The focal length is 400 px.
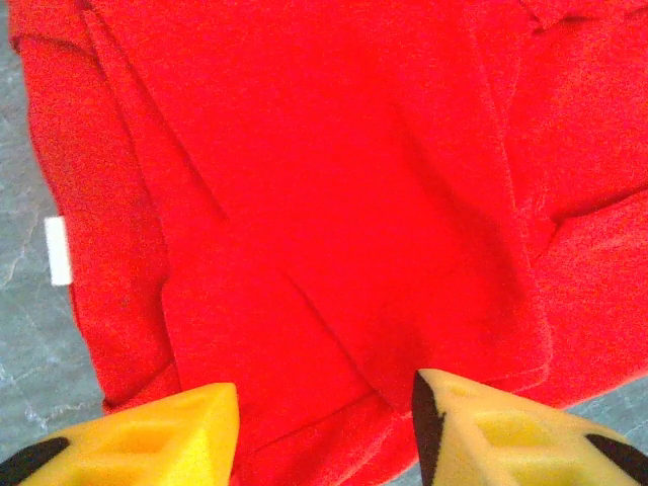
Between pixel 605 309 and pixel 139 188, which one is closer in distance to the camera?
pixel 139 188

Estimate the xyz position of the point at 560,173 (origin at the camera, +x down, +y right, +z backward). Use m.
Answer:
(-0.034, 0.118, -0.193)

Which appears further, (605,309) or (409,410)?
(605,309)

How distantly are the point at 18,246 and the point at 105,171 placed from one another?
5.4cm

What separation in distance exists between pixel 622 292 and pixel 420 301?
4.86 inches

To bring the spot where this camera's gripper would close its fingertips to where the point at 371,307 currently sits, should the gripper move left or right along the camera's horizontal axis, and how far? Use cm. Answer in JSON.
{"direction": "right", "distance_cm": 2.2}

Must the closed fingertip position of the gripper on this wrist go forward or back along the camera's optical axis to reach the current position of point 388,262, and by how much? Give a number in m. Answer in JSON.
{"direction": "forward", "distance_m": 0.083}

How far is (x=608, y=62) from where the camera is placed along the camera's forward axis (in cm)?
19.7

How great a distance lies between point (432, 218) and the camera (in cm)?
17.0

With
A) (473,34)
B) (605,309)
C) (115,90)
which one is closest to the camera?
(115,90)

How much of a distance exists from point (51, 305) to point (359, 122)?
15.6 cm

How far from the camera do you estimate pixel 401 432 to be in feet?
0.613

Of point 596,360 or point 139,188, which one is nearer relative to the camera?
point 139,188

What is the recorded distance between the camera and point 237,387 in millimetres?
176

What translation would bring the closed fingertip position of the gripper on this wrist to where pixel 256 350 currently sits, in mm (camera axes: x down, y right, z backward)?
(13, -29, -83)

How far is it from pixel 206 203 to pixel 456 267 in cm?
10.9

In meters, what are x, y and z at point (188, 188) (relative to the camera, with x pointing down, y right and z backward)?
(-0.023, -0.055, -0.168)

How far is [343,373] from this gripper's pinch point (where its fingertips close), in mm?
93

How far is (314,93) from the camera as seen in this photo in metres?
0.168

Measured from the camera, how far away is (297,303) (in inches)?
7.01

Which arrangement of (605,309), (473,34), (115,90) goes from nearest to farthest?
(115,90)
(473,34)
(605,309)

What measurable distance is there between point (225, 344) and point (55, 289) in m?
0.078

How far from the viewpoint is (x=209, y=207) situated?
0.557ft

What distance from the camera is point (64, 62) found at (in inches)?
5.87

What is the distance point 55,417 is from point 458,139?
21.3cm

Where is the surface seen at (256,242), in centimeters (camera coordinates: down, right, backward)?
(-0.1, -2.7, -17.2)

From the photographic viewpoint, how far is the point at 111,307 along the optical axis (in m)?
0.158
